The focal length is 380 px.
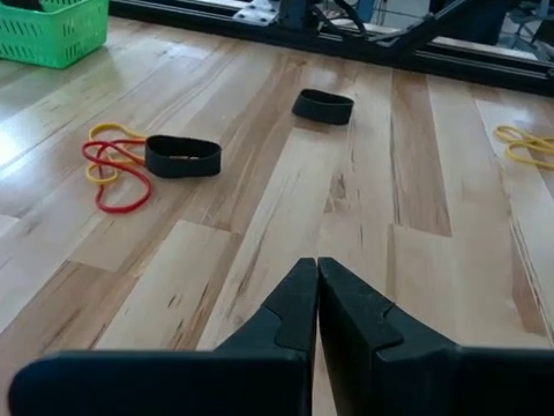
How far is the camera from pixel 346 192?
275 millimetres

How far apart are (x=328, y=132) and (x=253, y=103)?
83mm

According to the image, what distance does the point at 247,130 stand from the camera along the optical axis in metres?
0.330

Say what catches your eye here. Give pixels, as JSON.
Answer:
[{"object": "dark band", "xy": [324, 106]}]

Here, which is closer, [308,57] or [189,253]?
[189,253]

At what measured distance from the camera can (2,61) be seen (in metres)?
0.385

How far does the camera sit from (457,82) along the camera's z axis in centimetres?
46.3

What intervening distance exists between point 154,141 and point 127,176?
0.031 metres

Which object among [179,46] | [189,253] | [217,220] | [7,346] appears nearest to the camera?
[7,346]

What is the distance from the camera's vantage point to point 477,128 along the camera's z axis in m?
0.373

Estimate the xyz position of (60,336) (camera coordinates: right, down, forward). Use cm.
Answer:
(-10.0, 6.0, 17.4)

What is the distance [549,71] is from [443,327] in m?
0.436

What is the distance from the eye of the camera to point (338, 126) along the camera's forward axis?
1.142 ft

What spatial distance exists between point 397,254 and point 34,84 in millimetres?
358

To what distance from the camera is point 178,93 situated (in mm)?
371

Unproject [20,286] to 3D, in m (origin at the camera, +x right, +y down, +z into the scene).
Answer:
(-0.131, 0.040, 0.192)

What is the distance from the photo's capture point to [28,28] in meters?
0.353

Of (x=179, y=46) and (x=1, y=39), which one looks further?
(x=179, y=46)
